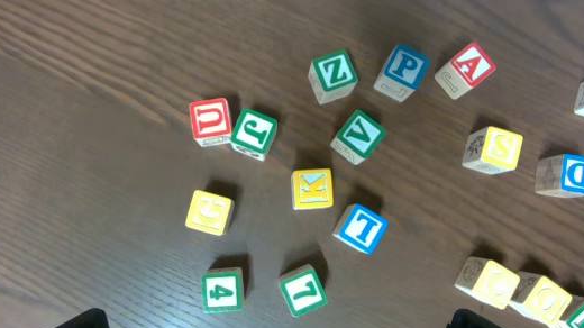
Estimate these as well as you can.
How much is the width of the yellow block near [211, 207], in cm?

3 centimetres wide.

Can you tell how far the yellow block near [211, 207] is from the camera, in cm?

Depth: 29 centimetres.

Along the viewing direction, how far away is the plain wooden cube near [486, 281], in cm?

Roughly 29 centimetres.

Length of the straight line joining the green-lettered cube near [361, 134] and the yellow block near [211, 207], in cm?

It's about 13 centimetres.

